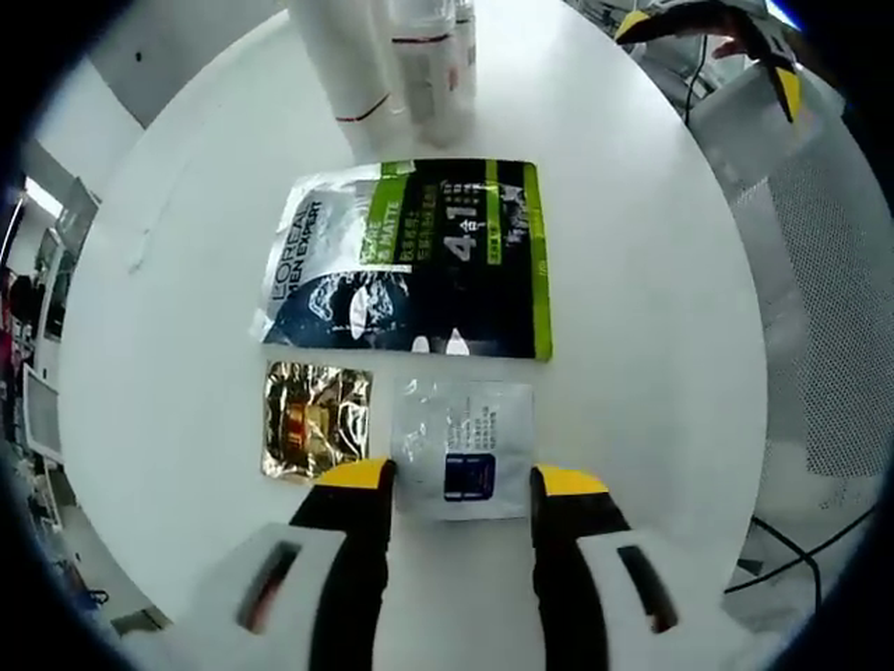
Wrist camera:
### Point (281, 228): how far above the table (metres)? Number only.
0.000

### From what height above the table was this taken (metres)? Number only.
0.134

